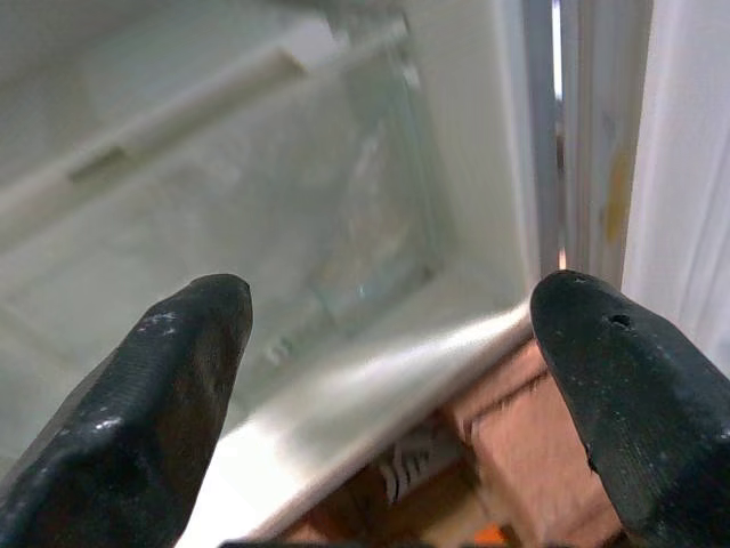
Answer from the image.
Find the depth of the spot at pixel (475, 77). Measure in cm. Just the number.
26
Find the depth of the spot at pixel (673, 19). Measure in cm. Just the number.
15
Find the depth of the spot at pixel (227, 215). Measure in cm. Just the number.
28
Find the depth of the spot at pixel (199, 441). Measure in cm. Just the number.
7
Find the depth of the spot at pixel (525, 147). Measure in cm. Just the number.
26
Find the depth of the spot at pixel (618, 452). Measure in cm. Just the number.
7
